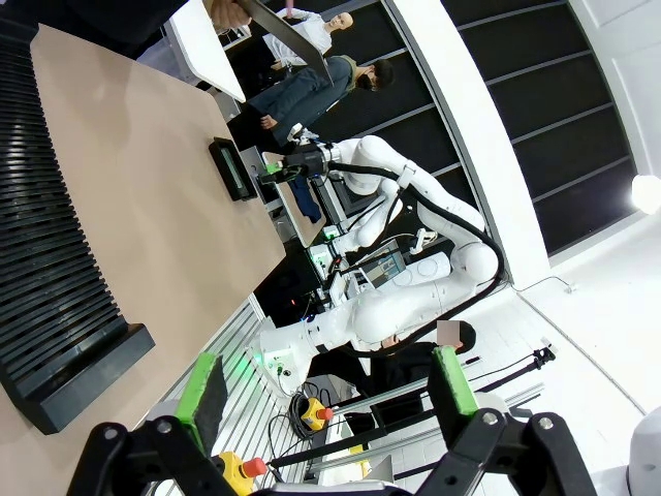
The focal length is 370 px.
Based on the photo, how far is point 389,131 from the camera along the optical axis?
15.544ft

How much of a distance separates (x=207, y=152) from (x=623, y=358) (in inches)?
137.89

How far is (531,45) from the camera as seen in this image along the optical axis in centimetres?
408.5

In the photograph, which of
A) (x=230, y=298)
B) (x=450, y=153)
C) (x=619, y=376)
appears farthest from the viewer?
(x=450, y=153)

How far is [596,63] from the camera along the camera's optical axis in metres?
4.020

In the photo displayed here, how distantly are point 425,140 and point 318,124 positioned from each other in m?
1.429

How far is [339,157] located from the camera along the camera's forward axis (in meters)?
1.035

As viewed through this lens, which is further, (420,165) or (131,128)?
(420,165)

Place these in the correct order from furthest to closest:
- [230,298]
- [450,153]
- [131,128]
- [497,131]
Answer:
1. [450,153]
2. [497,131]
3. [230,298]
4. [131,128]

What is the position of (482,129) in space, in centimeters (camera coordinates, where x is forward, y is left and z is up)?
(430.9, -193.7, 157.2)

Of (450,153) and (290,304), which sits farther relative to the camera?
(450,153)

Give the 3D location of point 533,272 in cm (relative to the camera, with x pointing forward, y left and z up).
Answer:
(467.0, -281.9, -25.9)

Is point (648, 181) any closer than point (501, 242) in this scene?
Yes

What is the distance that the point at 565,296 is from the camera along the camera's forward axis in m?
3.970

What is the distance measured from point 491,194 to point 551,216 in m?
1.112

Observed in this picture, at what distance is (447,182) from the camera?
4836 millimetres

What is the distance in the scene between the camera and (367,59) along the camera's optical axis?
14.611 feet

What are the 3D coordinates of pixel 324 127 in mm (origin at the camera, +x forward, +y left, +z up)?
(4774, 71, 1668)

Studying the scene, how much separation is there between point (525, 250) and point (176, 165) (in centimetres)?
490.2

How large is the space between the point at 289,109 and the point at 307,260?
1.077 m

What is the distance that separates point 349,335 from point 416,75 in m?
4.442

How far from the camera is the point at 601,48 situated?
3772mm

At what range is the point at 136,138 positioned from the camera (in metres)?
0.590
